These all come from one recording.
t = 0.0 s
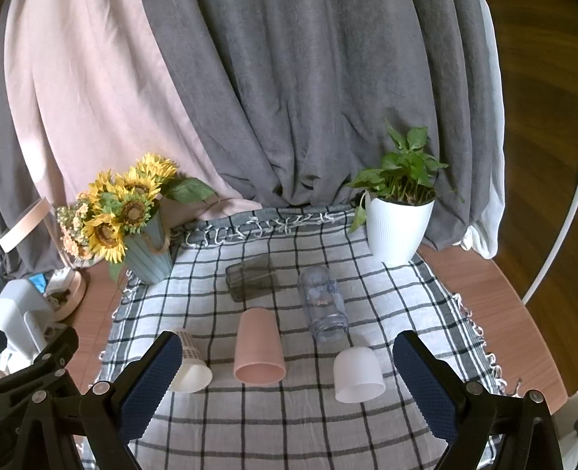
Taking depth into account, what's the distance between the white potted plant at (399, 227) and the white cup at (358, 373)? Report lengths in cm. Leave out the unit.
28
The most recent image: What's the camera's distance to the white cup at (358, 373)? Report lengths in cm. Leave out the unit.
29
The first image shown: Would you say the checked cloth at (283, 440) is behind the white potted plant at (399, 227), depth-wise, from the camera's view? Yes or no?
No.
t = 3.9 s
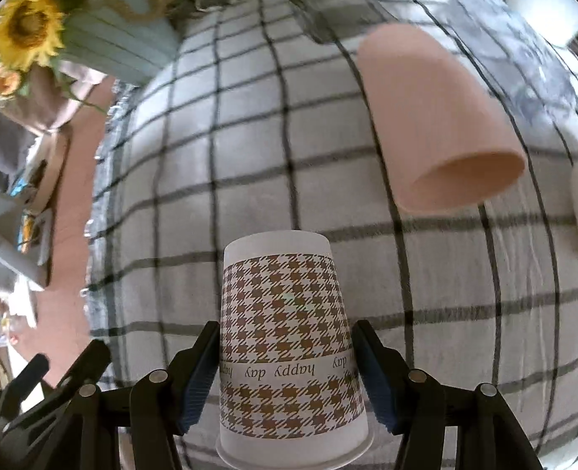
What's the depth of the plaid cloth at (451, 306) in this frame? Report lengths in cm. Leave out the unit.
12
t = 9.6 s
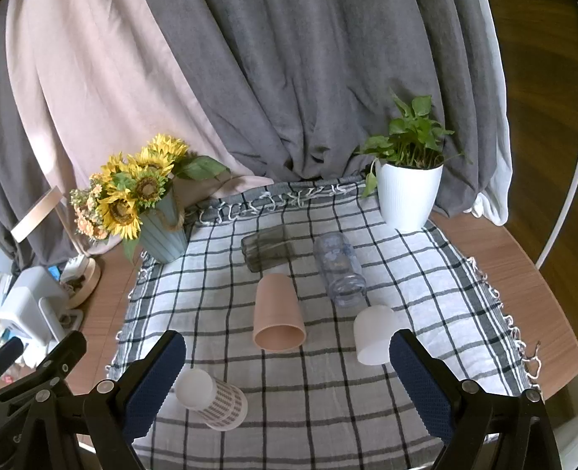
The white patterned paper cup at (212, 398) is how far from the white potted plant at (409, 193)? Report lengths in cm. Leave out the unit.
46
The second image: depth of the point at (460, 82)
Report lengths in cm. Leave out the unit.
9
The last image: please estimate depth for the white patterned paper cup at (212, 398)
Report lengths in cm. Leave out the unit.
24
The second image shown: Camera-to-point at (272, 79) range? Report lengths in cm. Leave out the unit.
20
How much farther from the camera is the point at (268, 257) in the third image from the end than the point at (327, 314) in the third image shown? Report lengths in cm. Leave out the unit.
18
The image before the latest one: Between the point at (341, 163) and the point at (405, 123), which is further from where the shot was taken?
point at (341, 163)
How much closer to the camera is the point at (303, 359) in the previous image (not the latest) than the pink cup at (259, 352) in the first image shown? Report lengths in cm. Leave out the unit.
24
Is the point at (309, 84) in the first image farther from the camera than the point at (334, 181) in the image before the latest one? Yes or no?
Yes.
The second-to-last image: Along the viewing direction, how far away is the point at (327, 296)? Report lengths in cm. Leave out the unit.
10
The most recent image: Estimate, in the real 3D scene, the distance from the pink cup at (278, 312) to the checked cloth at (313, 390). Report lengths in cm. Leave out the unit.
12
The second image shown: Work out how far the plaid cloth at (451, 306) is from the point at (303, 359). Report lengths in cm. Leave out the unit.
10
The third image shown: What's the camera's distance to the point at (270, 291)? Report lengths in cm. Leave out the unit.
38
